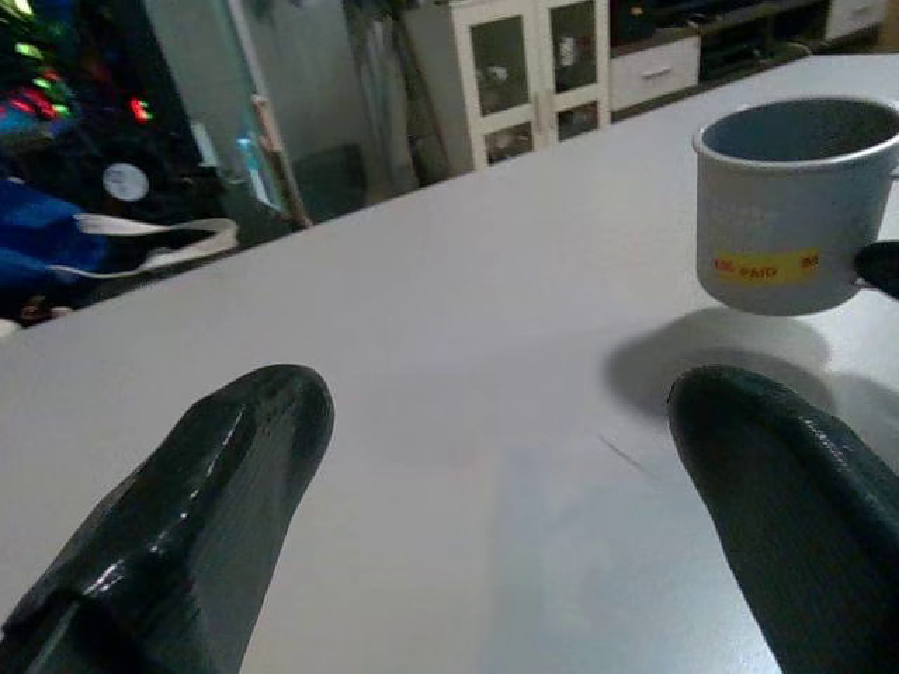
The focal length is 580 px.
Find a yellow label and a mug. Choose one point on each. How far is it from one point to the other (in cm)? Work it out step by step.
Yellow label: at (740, 267), depth ≈ 25.6 cm
Mug: at (797, 176), depth ≈ 22.3 cm
Offset in the image plane ≈ 3.2 cm
Depth offset = 25.6 − 22.3 = 3.3 cm
Straight-line distance = √(offset in the image plane² + depth offset²) = √(3.2² + 3.3²) = 4.6 cm
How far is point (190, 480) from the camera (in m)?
0.063
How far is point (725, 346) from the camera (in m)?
0.279
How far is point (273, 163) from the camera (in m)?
0.995
